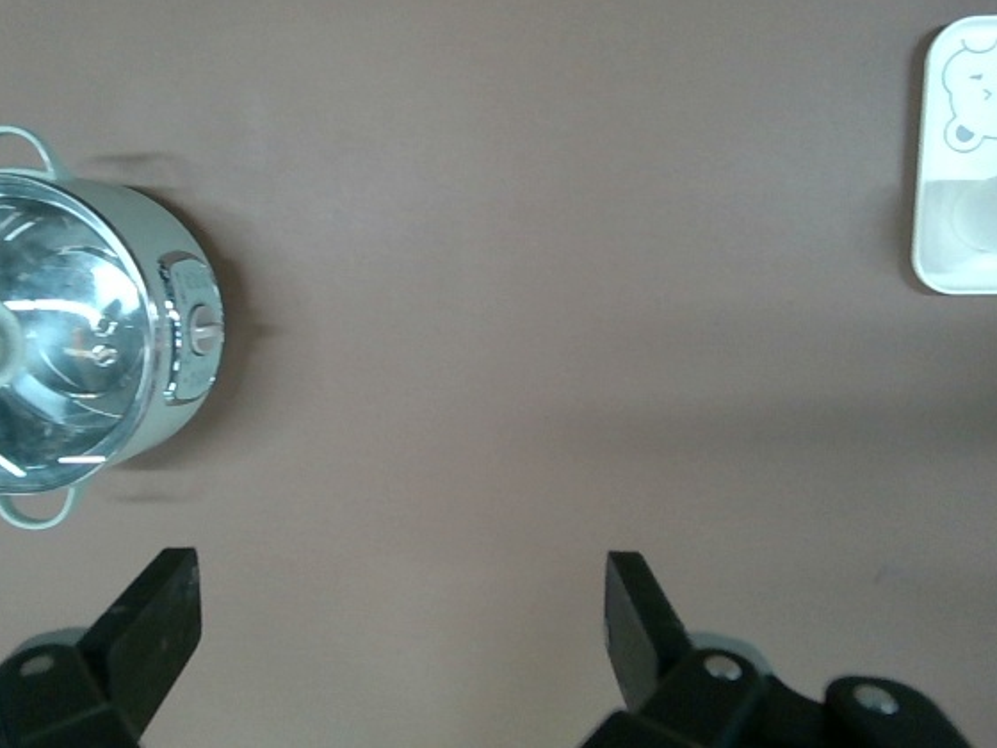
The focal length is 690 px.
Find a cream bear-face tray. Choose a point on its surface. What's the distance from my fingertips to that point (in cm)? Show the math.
Where the fingertips would meet: pixel (402, 589), depth: about 16.4 cm
Cream bear-face tray: pixel (960, 257), depth: about 56.8 cm
Ahead = object depth - fingertip depth = 56.8 - 16.4 = 40.4 cm
Right of the fingertips: about 43.8 cm
Down from the fingertips: about -12.1 cm
Total distance = sqrt(ahead^2 + right^2 + down^2) = sqrt(40.4^2 + 43.8^2 + (-12.1)^2) = 60.8 cm
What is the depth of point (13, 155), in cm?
62.9
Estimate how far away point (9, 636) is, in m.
0.690
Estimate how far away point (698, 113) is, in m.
0.579
